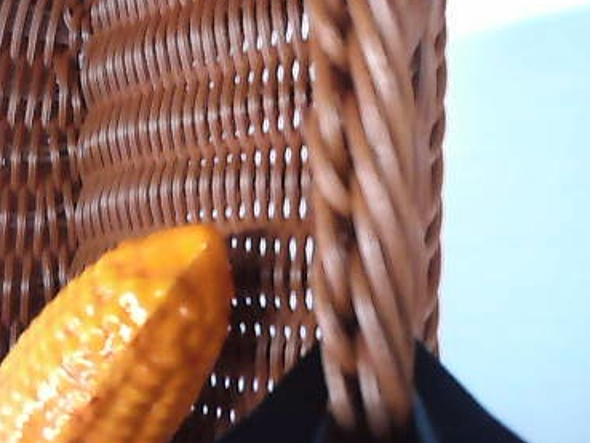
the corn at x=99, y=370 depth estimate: 164 millimeters
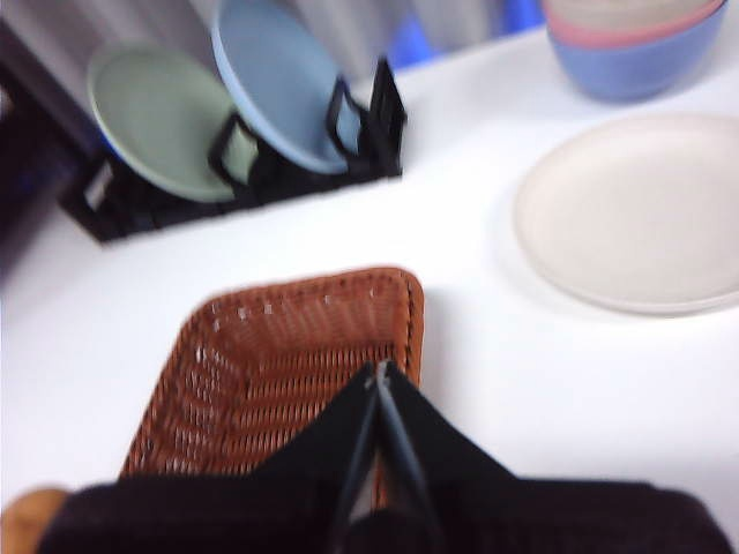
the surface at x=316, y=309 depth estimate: 393 millimeters
